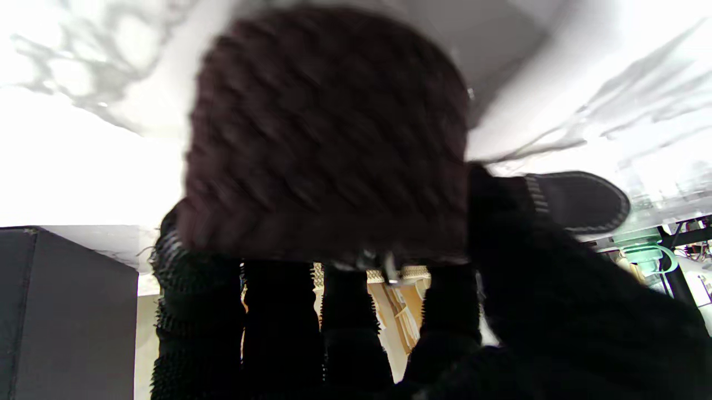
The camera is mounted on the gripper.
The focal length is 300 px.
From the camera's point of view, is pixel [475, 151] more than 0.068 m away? yes
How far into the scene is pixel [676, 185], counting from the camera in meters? 0.263
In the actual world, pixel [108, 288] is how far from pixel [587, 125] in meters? 0.280
